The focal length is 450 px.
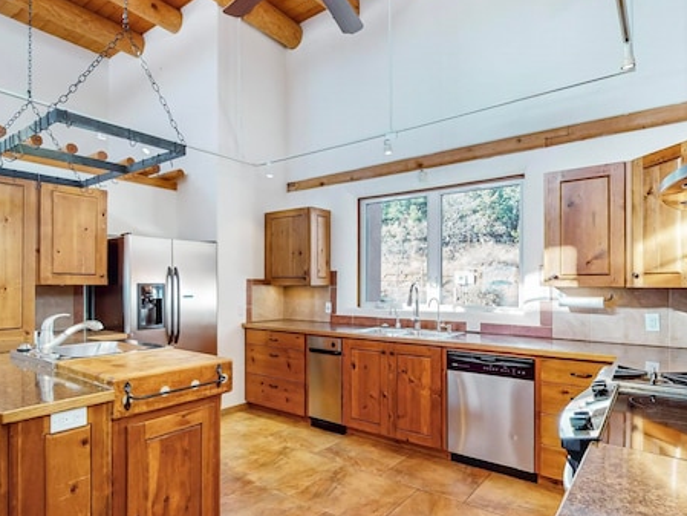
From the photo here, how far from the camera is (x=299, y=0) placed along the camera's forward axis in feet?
16.2

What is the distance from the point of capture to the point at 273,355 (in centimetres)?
448

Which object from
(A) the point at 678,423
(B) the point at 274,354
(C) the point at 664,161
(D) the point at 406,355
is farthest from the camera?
(B) the point at 274,354

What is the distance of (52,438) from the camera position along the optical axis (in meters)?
1.52

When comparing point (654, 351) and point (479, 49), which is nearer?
point (654, 351)

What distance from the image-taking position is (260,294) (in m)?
5.05

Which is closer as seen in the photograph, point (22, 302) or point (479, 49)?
point (22, 302)

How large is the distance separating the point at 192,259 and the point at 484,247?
2762 mm

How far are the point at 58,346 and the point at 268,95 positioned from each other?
3.64 meters

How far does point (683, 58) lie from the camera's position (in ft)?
10.8

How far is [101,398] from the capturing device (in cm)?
167

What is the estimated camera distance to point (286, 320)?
5.10 meters

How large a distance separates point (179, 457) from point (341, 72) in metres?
4.32

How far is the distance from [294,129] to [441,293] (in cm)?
268

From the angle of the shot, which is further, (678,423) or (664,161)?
(664,161)

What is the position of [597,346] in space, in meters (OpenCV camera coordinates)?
(1.74, 0.62, 3.18)

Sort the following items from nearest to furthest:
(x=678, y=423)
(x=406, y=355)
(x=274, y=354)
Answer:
1. (x=678, y=423)
2. (x=406, y=355)
3. (x=274, y=354)

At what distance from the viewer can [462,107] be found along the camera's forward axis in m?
4.19

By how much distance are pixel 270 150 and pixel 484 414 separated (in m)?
3.67

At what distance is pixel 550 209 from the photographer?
10.7 ft

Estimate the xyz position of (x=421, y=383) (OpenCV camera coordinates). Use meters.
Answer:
(0.60, 0.99, 3.50)

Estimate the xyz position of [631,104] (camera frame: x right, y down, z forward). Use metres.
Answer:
(2.05, -1.09, 3.45)

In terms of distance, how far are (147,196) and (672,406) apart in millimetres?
4671
